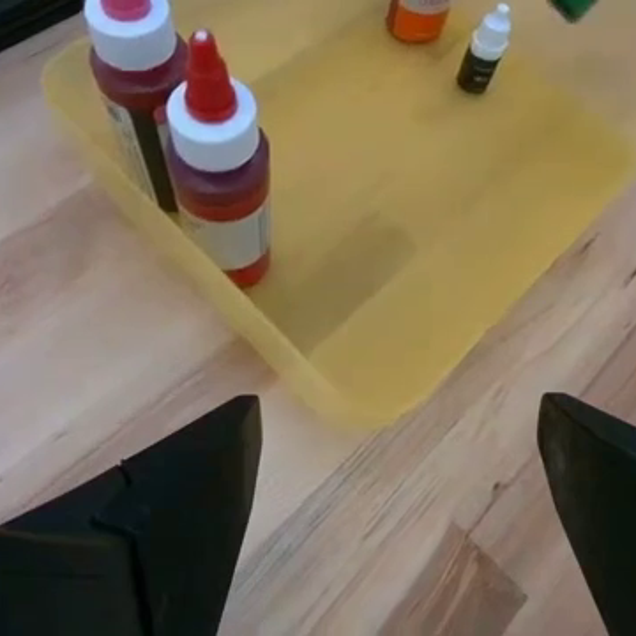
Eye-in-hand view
- Stitching this image onto the left end of a panorama, would the red-capped bottle at (219, 143) sit nearer the stitch line than the far edge?
a) yes b) no
- b
- A horizontal line sweeps up the photo from the bottom edge. Which of the red-capped bottle at (219, 143) or the small dark dropper bottle at (492, 36) does it touch first?
a) the red-capped bottle b) the small dark dropper bottle
- a
- In a mirror-image copy of this picture, where would the small dark dropper bottle at (492, 36) be relative to the red-capped bottle at (219, 143): left or right?
a) left b) right
- a
- With focus locked on the small dark dropper bottle at (492, 36), does the red-capped bottle at (219, 143) sit behind the focus or in front of the focus?
a) behind the focus b) in front of the focus
- b
- If you crop this photo a little at a time from the bottom edge, which of the small dark dropper bottle at (492, 36) or the red-capped bottle at (219, 143) gets cut off first?
a) the red-capped bottle b) the small dark dropper bottle
- a
